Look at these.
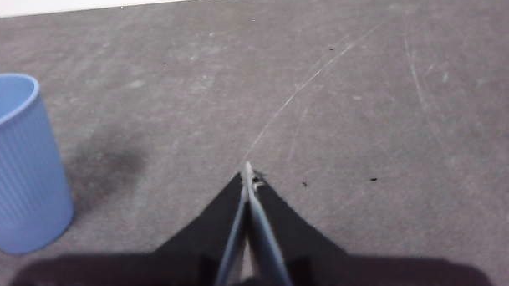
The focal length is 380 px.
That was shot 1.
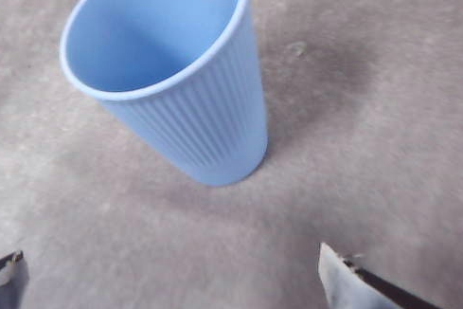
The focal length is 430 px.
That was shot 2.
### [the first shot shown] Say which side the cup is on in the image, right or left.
left

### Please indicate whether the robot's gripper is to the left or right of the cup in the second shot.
right

